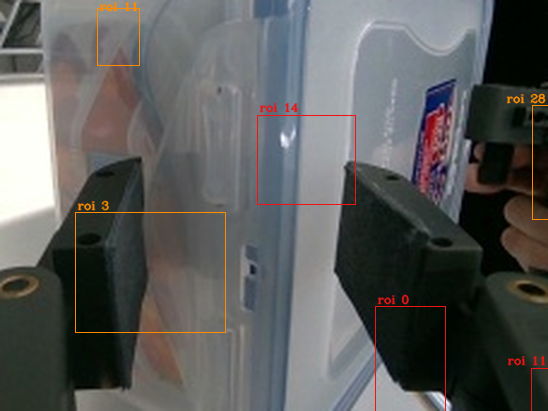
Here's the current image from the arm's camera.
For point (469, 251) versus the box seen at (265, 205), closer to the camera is point (469, 251).
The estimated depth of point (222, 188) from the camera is 0.12 meters.
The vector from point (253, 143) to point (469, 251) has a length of 0.05 meters.
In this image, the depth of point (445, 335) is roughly 0.09 meters.
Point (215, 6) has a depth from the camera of 0.11 meters.
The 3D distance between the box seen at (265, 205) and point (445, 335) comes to 0.04 meters.
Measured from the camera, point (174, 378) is 0.15 meters away.
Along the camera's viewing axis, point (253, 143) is 0.11 meters out.
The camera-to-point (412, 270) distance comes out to 0.08 meters.
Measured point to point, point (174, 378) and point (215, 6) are 0.11 meters apart.
